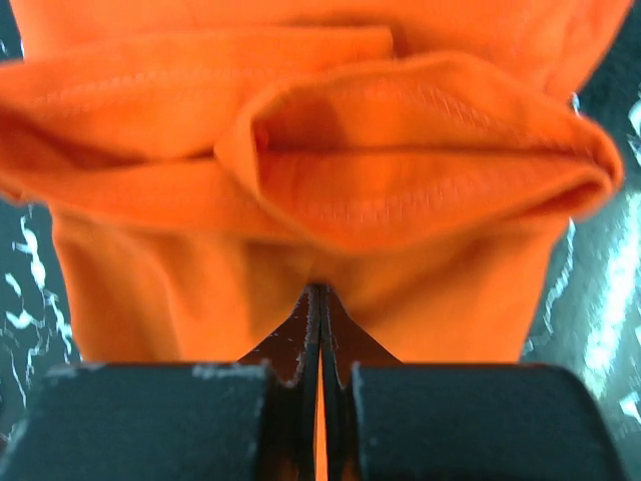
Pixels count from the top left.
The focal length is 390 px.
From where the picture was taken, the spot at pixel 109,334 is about 162 millimetres away.
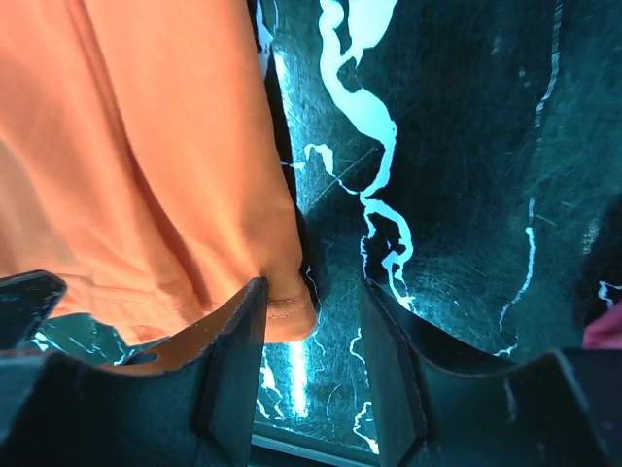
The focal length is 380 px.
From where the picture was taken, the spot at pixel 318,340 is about 174 millimetres away.
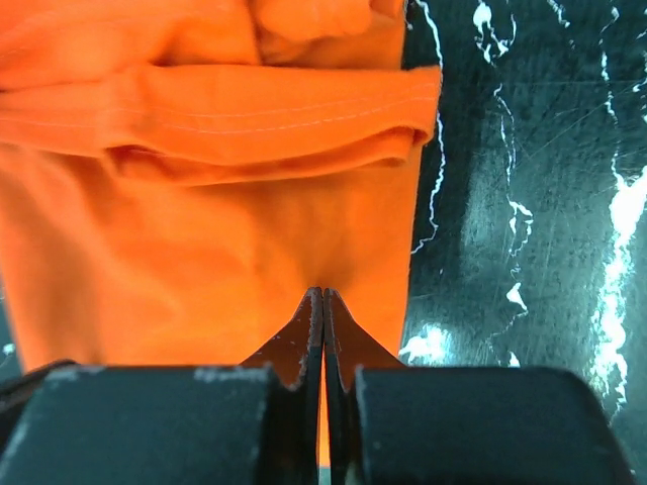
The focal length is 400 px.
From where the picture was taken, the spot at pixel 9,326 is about 218 millimetres away.
